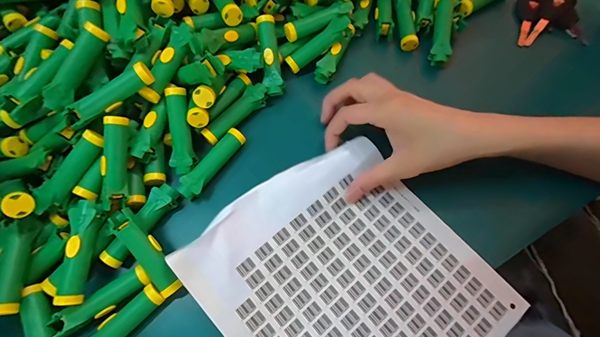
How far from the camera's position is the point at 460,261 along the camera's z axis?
0.923 ft

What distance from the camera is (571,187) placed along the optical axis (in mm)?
308

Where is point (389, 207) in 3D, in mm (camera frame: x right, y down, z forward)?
(86, 38, 300)

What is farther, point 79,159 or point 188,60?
point 188,60

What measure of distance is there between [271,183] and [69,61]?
201mm

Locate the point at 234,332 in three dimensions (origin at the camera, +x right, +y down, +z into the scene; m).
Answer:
(-0.053, 0.132, 0.251)

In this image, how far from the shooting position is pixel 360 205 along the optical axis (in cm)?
30.0

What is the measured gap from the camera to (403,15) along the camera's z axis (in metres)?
0.378

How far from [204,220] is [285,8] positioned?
262 mm

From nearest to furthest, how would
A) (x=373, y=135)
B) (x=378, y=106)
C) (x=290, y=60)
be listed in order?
(x=378, y=106), (x=373, y=135), (x=290, y=60)

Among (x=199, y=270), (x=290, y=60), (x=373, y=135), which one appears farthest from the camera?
(x=290, y=60)

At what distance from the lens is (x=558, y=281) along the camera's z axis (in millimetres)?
726

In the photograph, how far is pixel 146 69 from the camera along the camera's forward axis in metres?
0.271

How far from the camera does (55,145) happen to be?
0.938 ft

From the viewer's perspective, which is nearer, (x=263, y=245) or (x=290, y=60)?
(x=263, y=245)

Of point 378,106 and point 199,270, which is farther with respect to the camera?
point 378,106

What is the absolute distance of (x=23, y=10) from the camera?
326mm

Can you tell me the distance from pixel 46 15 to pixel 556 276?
3.407ft

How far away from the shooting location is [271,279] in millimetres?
269

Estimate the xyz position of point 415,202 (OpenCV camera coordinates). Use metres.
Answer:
(0.112, 0.033, 0.303)

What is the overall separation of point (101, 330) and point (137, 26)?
0.257 meters

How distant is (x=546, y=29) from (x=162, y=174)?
0.473m

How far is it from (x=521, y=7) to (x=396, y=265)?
36.7 cm
